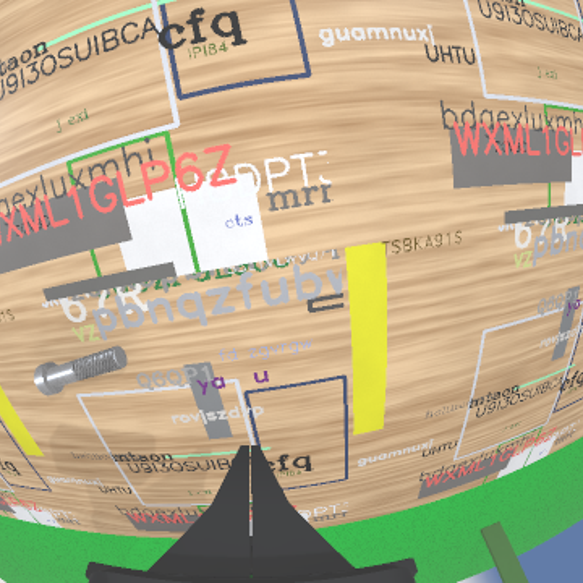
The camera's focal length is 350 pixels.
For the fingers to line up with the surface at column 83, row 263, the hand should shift 81 mm to the left.
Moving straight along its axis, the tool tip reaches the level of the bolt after 35 mm.
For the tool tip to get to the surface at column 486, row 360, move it 147 mm to the right, 7 mm up and 46 mm forward.
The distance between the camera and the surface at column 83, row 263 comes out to 157 mm.
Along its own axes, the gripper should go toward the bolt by 89 mm to the left and 13 mm up.
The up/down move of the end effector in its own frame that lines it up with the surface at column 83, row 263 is 67 mm up.
